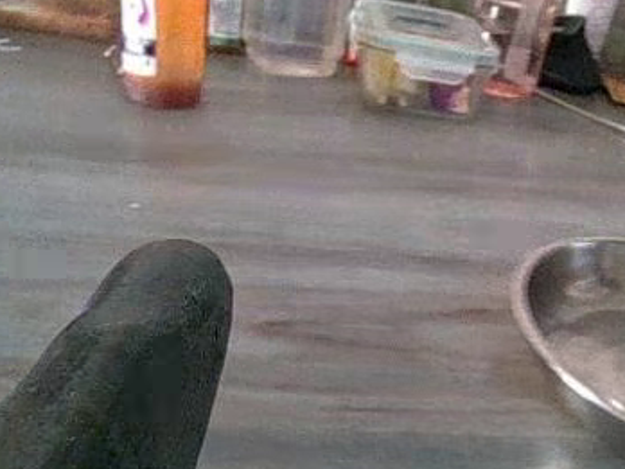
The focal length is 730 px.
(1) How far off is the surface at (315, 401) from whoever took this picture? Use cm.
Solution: About 25.5cm.
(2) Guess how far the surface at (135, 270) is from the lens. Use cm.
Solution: Estimated at 9.4cm.
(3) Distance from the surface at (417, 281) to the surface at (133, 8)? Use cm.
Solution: It's about 26.0cm.
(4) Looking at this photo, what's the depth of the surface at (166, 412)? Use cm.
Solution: Estimated at 8.0cm.
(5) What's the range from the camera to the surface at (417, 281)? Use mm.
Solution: Roughly 334mm from the viewpoint.
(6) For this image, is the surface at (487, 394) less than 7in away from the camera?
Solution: nope
